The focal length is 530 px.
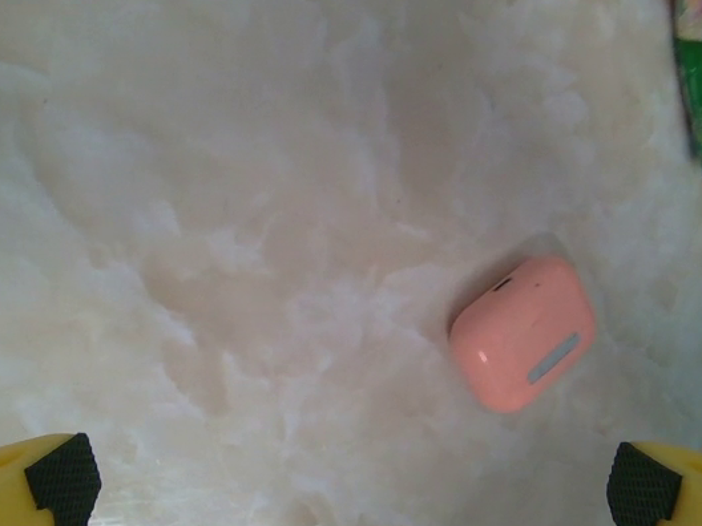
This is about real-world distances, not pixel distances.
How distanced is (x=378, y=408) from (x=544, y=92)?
13.8cm

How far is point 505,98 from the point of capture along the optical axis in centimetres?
19.8

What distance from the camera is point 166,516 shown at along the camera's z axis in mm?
162

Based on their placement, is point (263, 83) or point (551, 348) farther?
point (551, 348)

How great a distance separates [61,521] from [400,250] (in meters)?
0.131

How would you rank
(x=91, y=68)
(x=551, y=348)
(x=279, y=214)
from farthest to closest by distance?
(x=551, y=348)
(x=279, y=214)
(x=91, y=68)

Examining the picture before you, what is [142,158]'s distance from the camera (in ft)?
0.490

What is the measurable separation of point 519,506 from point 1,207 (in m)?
0.222

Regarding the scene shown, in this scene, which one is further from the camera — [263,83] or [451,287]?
[451,287]

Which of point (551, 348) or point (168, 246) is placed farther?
point (551, 348)

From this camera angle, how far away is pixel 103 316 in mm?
149

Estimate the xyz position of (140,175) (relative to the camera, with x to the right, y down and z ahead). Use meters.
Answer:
(-0.060, -0.025, 0.150)

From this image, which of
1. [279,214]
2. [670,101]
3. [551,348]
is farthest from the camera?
[670,101]

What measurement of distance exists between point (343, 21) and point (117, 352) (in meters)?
0.124

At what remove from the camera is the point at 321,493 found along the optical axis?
7.24 inches

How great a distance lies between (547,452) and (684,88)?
17.3 centimetres

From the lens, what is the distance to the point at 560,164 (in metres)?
0.213

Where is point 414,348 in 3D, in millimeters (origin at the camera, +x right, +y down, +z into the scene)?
(23, 32, 193)

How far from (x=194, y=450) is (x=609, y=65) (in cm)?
21.9

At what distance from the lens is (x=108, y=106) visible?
0.474ft

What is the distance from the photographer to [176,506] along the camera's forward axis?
16.3 centimetres

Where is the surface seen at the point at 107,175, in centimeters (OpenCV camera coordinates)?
(-6.8, -2.4, 14.6)

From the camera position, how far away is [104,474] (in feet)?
0.503
